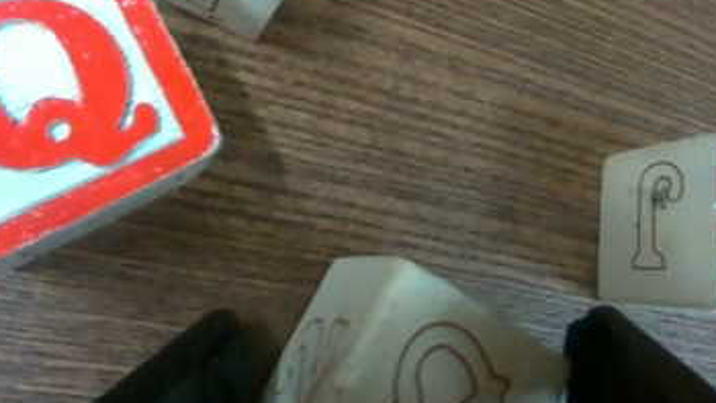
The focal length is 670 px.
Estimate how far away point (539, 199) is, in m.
0.13
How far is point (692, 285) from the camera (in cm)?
11.0
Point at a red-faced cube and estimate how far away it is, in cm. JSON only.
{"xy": [17, 70], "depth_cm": 7.2}
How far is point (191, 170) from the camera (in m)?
0.08
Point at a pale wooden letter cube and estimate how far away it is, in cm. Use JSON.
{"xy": [412, 391], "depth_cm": 8.3}
